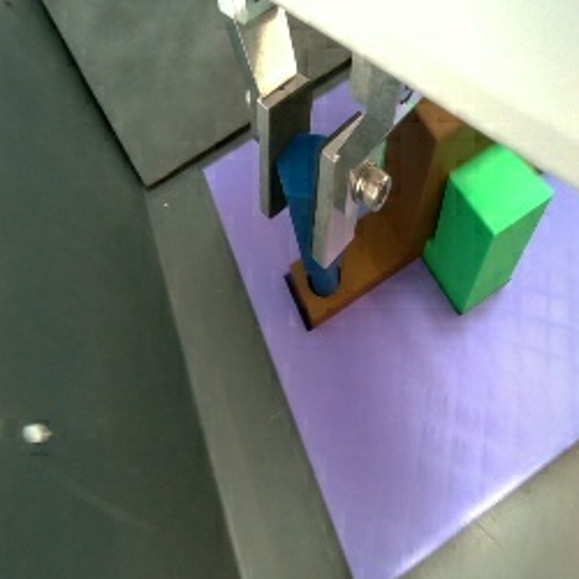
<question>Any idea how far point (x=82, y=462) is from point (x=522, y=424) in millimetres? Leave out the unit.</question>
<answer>201</answer>
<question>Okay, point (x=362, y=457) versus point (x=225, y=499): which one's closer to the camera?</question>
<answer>point (x=362, y=457)</answer>
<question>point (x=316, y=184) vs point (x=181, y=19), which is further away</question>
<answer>point (x=181, y=19)</answer>
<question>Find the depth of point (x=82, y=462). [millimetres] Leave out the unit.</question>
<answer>156</answer>
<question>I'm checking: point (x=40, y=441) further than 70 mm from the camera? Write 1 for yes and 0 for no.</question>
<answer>1</answer>
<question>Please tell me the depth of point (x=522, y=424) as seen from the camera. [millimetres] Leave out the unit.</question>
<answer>170</answer>
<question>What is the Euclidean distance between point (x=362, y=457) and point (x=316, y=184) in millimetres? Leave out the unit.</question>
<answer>101</answer>
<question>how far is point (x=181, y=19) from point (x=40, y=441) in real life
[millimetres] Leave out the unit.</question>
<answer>302</answer>
